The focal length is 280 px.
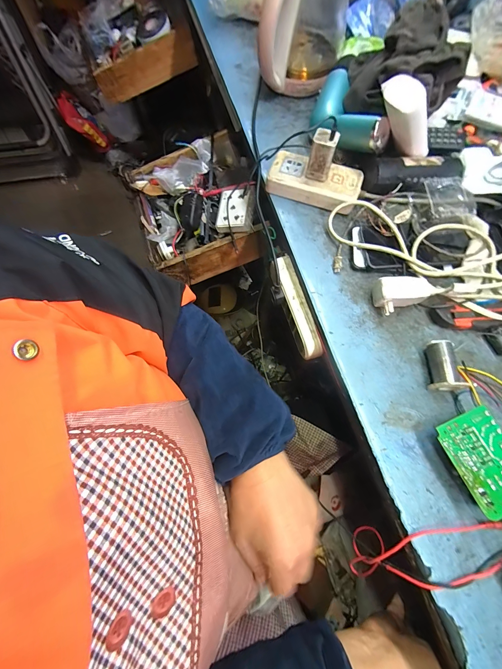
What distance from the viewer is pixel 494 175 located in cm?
44.6

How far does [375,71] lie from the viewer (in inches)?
17.56

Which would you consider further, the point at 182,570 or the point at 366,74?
the point at 366,74

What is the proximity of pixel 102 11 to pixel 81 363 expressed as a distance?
131.8 centimetres

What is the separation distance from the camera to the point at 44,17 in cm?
126.9

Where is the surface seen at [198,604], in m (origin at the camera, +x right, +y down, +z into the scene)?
(-0.037, 0.189, 0.193)

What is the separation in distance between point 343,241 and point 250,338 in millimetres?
776

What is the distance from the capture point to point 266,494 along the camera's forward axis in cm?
27.5

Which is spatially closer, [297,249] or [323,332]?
[323,332]

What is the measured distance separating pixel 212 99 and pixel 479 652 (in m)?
1.753

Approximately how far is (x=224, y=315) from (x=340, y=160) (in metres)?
0.726

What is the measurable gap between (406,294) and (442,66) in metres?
0.307

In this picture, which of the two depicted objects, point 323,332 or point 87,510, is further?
point 323,332

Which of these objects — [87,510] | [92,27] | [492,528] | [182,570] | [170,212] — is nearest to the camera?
[87,510]

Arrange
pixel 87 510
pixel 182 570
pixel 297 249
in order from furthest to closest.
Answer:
pixel 297 249 > pixel 182 570 > pixel 87 510

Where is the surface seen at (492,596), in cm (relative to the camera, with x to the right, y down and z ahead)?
(25.8, 28.0, 30.1)

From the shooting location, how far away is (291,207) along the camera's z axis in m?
0.480

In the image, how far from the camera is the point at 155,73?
91.9cm

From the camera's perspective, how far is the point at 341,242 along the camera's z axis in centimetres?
44.9

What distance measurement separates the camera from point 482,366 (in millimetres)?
396

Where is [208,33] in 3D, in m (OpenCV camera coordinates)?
(-0.098, -0.686, 0.649)

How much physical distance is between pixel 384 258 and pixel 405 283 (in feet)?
0.181

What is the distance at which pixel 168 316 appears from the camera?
1.033ft
